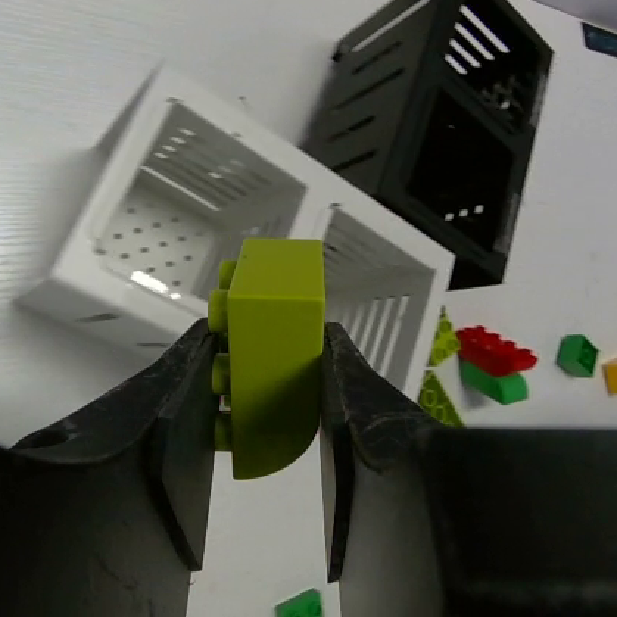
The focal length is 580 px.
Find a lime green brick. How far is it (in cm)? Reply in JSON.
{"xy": [273, 330], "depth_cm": 11.8}
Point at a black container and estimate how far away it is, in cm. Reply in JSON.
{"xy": [420, 131], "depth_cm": 32.4}
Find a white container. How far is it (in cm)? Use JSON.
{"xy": [89, 307], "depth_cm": 24.2}
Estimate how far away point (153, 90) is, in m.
0.244
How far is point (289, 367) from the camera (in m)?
0.122
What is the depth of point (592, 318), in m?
0.621
